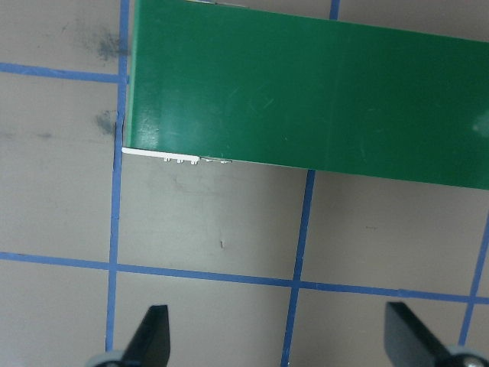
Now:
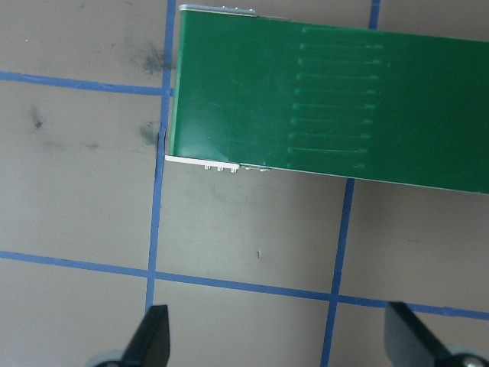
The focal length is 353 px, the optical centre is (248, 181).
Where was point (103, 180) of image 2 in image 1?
[58, 171]
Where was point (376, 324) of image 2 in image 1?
[335, 307]
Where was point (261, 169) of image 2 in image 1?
[222, 161]
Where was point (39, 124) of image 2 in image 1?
out of view
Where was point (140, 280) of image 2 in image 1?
[101, 273]
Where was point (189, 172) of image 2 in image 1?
[150, 162]
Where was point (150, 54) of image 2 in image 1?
[105, 39]
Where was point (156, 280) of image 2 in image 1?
[118, 273]
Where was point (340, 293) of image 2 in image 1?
[302, 279]
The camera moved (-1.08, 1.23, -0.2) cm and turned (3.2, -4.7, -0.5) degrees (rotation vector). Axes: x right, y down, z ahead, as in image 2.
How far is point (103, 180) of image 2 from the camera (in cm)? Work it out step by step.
Match in image 1: (58, 171)
Lens distortion: small
Without the rotation = (58, 171) rotated by (-3.2, 4.7, 0.5) degrees = (94, 189)
Parallax in x = 94 − 103 = -9 px, too small to triangulate
Depth by eye ≈ 45.9 cm
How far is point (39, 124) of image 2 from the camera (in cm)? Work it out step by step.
Match in image 1: out of view, so can't triangulate
Depth by eye ≈ 45.6 cm
